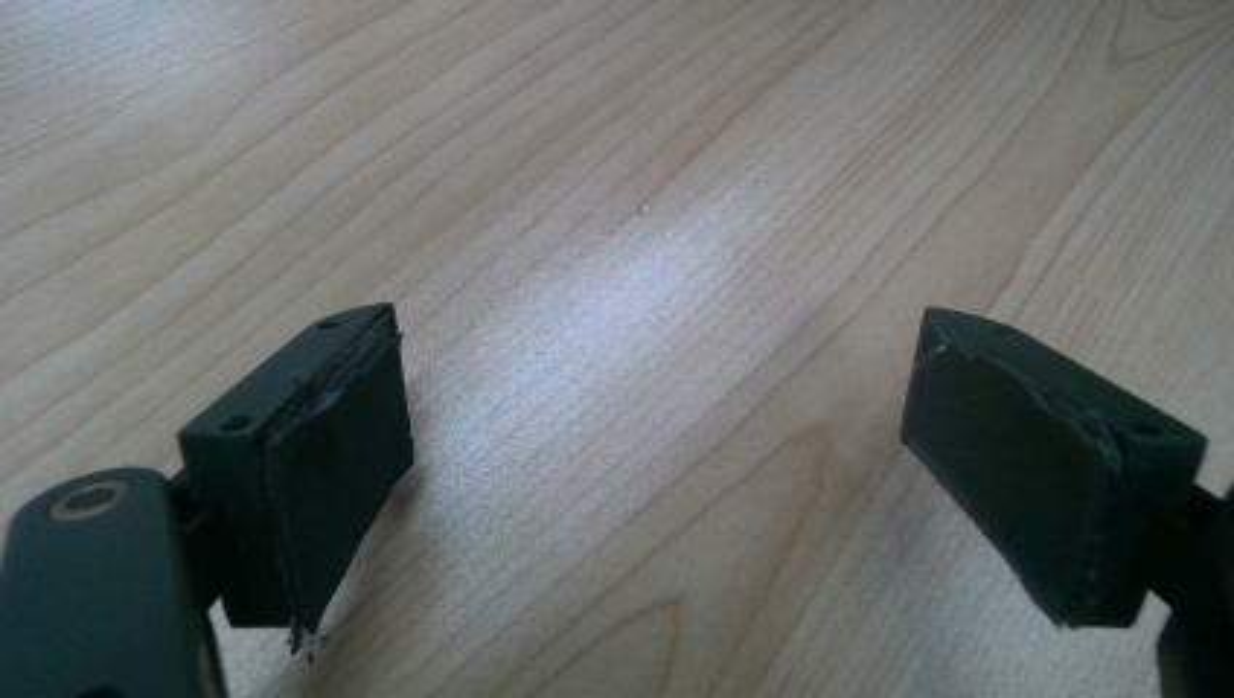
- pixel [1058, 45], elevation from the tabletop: 0 mm.
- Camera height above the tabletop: 103 mm.
